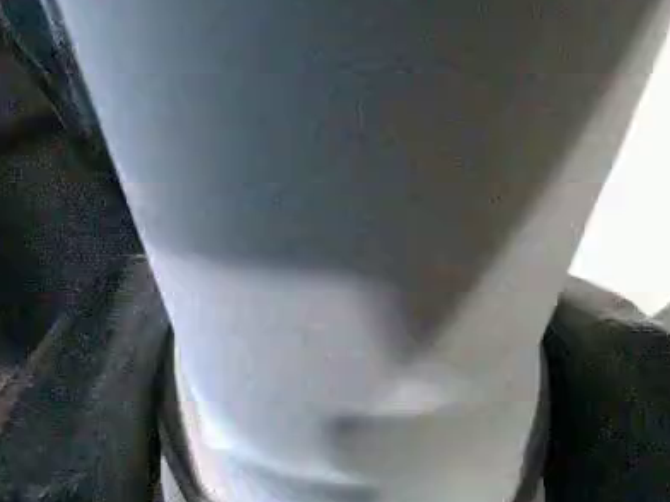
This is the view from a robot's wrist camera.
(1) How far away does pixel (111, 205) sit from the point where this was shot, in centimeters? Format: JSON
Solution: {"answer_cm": 17.5}
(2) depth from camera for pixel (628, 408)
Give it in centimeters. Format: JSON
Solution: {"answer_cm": 7.2}
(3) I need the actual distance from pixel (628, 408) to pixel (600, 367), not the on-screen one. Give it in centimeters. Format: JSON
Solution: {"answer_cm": 0.6}
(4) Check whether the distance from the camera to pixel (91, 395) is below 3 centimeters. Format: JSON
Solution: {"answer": false}
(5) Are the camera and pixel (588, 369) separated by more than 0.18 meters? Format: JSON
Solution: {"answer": false}
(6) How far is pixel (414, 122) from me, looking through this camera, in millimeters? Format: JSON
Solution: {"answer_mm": 44}
